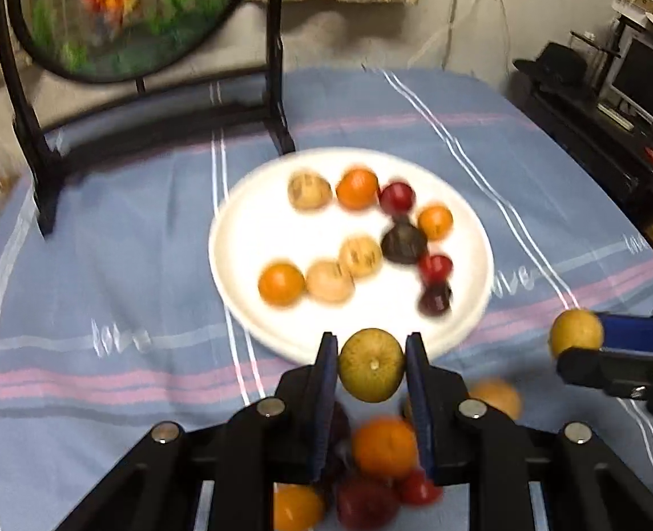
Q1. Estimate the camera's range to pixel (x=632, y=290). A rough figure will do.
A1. It's roughly 29 cm from the lens.

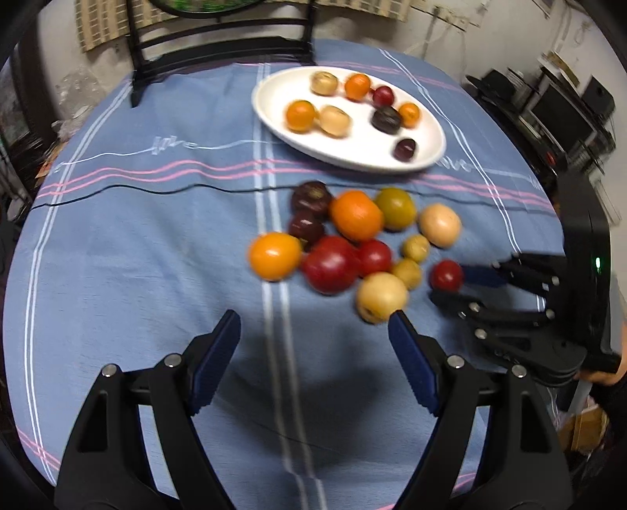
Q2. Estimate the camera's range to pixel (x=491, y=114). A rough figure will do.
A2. It's roughly 79 cm from the lens.

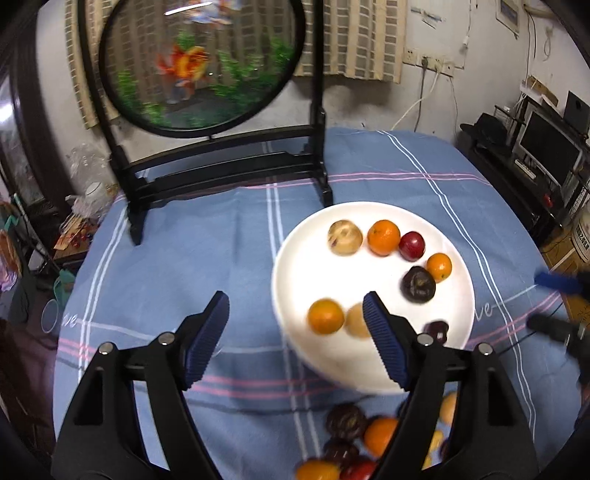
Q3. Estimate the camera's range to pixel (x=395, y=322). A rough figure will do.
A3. It's roughly 9 cm from the lens.

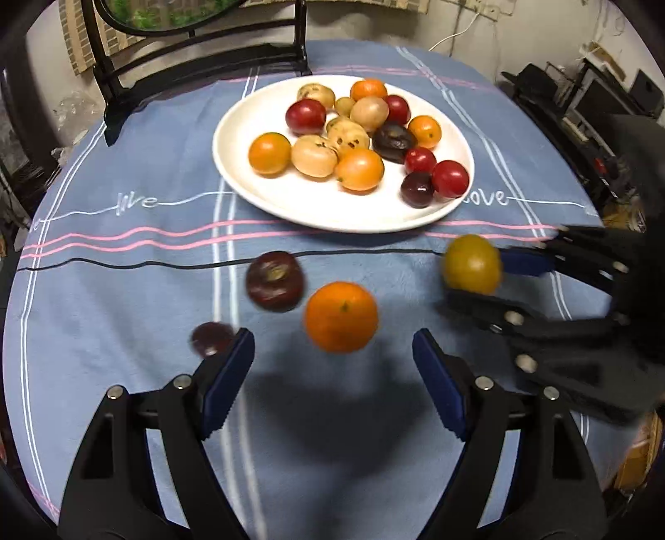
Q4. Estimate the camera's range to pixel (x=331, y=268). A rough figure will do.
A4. It's roughly 18 cm from the lens.

